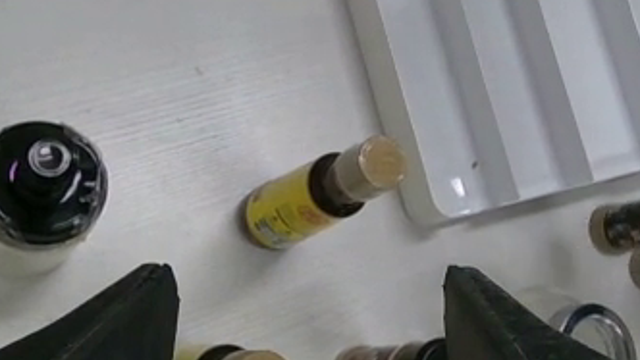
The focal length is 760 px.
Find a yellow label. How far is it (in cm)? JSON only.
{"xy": [284, 214], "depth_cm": 43.7}
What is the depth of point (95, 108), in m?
0.463
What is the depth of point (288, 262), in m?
0.501
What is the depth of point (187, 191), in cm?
47.9
